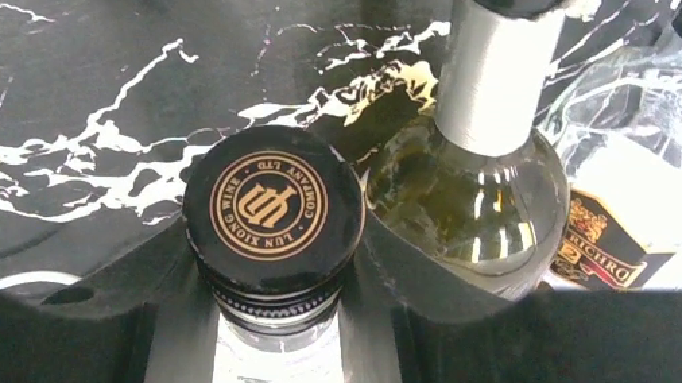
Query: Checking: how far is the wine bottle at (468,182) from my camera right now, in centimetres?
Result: Roughly 17.2 cm.
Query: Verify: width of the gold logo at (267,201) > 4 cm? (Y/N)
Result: N.
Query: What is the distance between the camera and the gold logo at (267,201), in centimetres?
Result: Roughly 9.5 cm.
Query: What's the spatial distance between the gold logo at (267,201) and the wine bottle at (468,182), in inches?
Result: Roughly 3.9 in.
